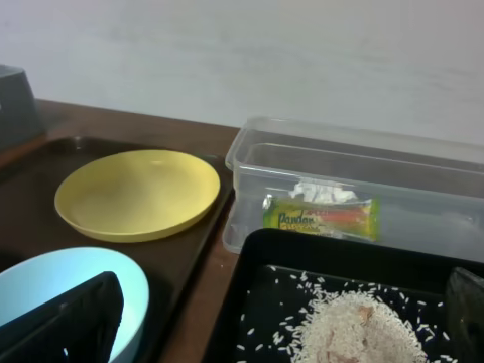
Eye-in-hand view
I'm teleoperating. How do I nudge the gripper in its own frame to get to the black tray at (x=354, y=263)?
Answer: 72 millimeters to the right, then 127 millimeters down, then 175 millimeters forward
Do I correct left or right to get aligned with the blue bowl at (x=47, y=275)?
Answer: left
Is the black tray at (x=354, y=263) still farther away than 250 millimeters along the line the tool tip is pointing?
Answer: no
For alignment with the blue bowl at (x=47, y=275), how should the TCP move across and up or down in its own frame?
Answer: 177 millimeters to the left, then 100 millimeters down
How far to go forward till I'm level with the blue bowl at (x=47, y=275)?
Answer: roughly 124 millimeters
